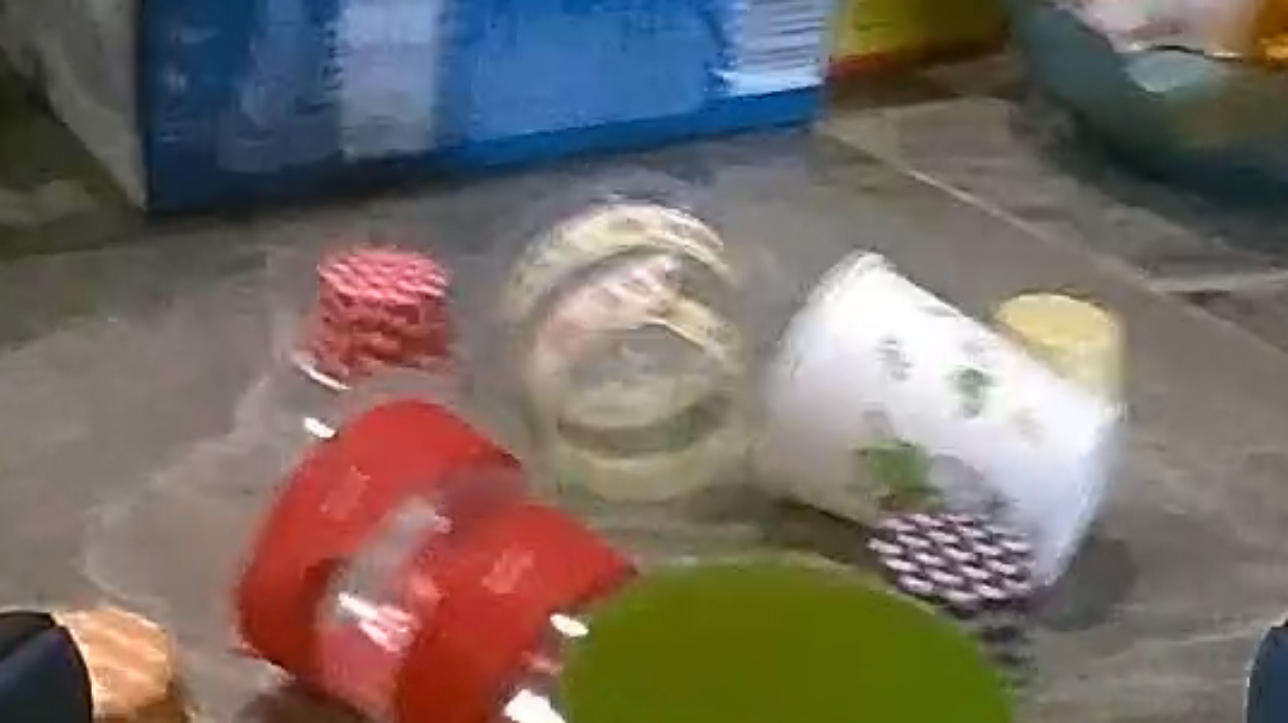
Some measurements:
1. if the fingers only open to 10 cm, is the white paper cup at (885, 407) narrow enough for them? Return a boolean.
True
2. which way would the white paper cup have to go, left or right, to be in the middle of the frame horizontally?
Left
